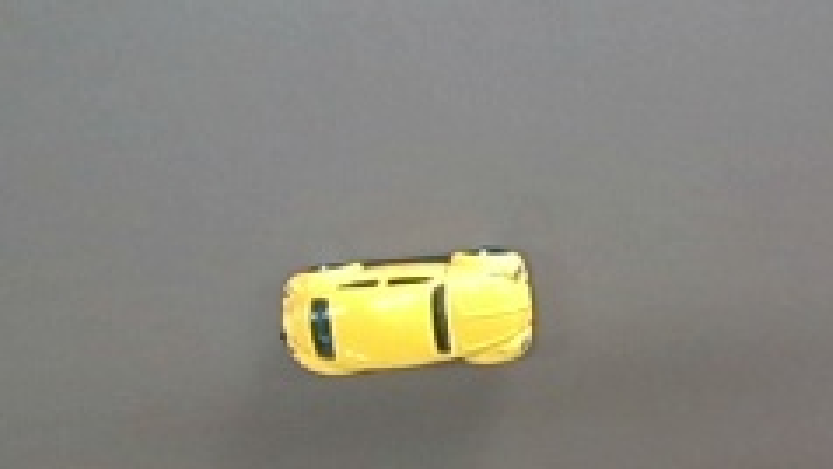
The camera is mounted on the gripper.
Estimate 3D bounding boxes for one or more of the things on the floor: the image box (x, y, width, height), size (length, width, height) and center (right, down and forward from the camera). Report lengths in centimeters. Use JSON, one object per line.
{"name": "yellow toy car", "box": [280, 248, 256, 126], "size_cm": [10.3, 4.4, 3.4], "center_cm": [-0.2, 3.1, 57.4]}

